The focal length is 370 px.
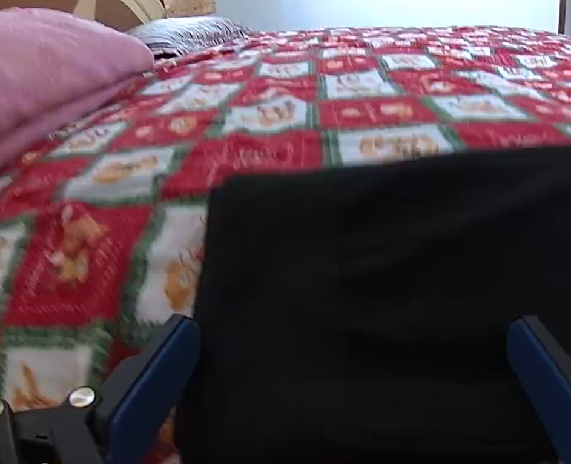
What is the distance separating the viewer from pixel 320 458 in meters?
0.09

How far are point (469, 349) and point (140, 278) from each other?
13.8 cm

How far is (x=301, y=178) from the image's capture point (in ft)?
0.53

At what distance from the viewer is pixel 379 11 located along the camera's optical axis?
197.9 cm

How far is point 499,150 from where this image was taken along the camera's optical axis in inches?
6.39

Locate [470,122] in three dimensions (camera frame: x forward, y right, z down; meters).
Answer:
(0.257, 0.144, -0.087)

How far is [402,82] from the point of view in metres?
0.40

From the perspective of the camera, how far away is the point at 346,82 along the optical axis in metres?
0.41

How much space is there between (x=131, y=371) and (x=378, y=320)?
0.242 ft

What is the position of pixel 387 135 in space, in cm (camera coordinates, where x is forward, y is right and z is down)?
(24.7, 7.0, -6.8)

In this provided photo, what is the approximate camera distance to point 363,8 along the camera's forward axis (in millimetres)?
1978

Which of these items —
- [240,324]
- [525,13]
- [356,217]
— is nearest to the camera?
[240,324]

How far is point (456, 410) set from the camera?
8.7cm

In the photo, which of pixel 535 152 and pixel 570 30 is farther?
pixel 570 30

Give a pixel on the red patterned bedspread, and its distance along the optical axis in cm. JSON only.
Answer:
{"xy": [266, 138], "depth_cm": 26.7}

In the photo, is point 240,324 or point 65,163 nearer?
point 240,324

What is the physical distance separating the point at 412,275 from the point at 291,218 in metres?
0.05

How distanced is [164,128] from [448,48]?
57.6 centimetres
